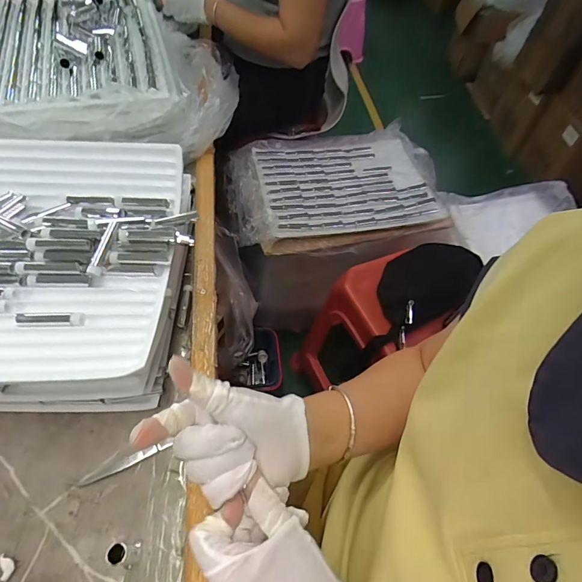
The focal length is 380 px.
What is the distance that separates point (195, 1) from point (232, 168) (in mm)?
374

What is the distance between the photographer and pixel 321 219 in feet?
2.963

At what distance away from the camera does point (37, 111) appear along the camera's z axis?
0.562 metres

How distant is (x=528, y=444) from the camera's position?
20.4 centimetres

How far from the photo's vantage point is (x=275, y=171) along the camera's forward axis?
0.989m

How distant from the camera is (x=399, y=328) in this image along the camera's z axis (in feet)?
2.365

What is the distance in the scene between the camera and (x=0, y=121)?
53.5 cm

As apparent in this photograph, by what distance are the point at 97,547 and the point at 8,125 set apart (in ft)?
1.801

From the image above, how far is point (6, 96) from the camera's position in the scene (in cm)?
56.9

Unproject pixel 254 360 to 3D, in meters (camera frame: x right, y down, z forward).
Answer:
(-0.116, 0.218, 1.206)

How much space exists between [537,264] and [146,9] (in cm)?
94.9

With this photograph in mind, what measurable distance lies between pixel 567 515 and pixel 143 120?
2.164ft

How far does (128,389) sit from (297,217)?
58.5 centimetres

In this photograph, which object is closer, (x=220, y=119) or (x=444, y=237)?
(x=220, y=119)

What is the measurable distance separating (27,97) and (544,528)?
30.06 inches

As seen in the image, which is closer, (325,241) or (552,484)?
(552,484)

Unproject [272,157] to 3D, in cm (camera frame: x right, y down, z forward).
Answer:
(-4.9, -35.5, 102.0)

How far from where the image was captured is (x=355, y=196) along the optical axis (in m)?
0.962

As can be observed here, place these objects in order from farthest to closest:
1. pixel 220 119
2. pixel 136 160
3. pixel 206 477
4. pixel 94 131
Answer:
pixel 220 119, pixel 94 131, pixel 136 160, pixel 206 477

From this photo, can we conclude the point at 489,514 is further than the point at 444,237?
No

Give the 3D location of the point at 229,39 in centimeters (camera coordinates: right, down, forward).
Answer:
(-15.5, -63.0, 96.3)

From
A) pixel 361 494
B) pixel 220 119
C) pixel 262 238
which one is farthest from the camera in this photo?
pixel 262 238

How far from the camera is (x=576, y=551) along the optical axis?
0.554 feet
